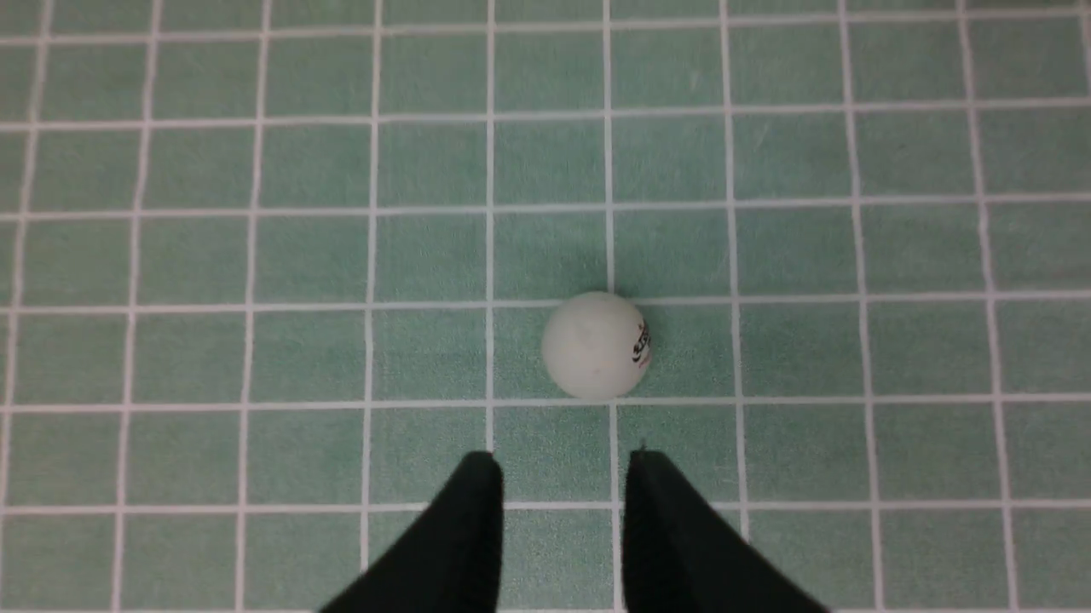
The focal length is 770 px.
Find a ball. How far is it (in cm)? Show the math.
Position in the image: (597, 339)
Edge pixels: (542, 346), (650, 346)
Span in the image = 650 - 542 = 108 px
True span ≈ 4.0 cm
Depth = focal length * true span / span in the image = 770 * 4.0 / 108 = 28.5 cm
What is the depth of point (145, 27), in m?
0.346
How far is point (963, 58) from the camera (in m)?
0.322
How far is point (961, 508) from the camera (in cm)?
28.3
